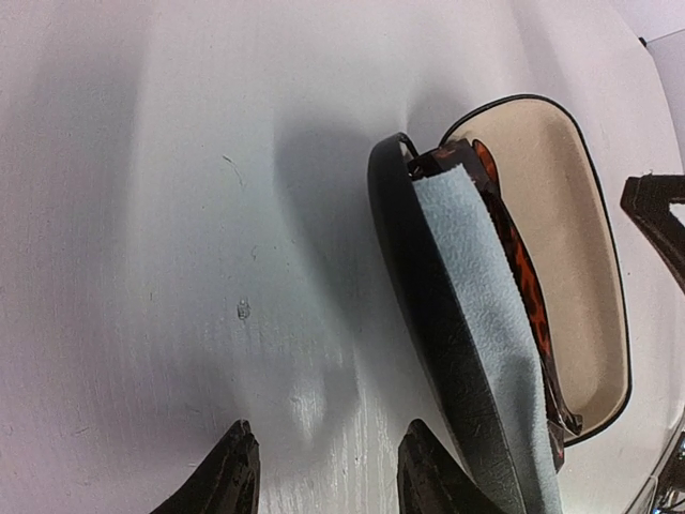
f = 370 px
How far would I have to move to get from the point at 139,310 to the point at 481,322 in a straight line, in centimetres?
Around 8.4 cm.
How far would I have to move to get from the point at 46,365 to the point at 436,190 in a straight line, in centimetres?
Around 10.7 cm.
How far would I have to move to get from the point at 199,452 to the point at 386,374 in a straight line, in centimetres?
Around 6.6 cm.
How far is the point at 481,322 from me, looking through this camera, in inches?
Estimated at 2.9 in.
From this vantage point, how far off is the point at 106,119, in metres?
Roughly 0.085 m from the viewpoint.
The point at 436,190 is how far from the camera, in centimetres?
It's 7.4 cm away.
